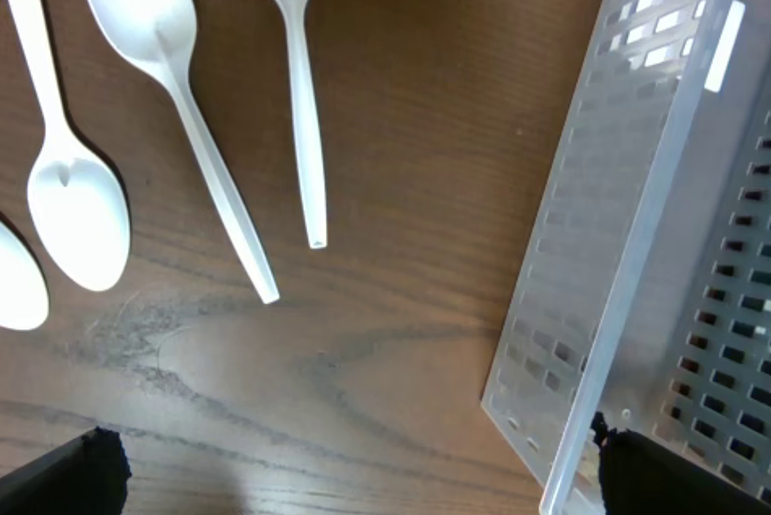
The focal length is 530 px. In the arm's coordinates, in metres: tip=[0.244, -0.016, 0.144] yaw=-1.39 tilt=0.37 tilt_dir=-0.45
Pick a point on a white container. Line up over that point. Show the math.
White container: pixel (690, 319)
Where the gripper would land: (279, 290)
Offset right in the image ≈ 0.224 m
Offset up in the image ≈ -0.021 m
Image right, in the arm's axes = (cos(yaw), sin(yaw)) = (cos(-1.39), sin(-1.39)) = (0.180, -0.984)
Image up, in the arm's axes = (-sin(yaw), cos(yaw)) = (0.984, 0.180)
Move = offset right × image right + offset up × image up = 0.224 × (0.180, -0.984) + (-0.021) × (0.984, 0.180) = (0.020, -0.224) m
Target = tip + move = (0.244, -0.016) + (0.020, -0.224) = (0.264, -0.240) m
Distance to move = √(0.020² + (-0.224)²) = 0.225 m
Lined up to begin with (within 0.02 m)? 0.225 ≥ 0.02, so no
